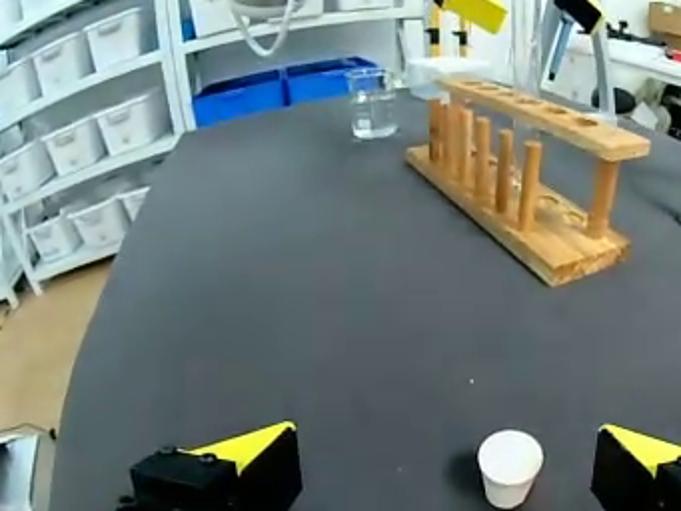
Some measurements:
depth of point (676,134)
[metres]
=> 2.503 metres
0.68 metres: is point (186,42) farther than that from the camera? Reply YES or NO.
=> YES
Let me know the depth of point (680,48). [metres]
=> 2.197 metres
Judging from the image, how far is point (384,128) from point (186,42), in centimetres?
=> 155.3 centimetres
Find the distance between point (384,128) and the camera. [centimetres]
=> 51.7 centimetres
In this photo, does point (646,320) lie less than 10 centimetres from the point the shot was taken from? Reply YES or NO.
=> NO
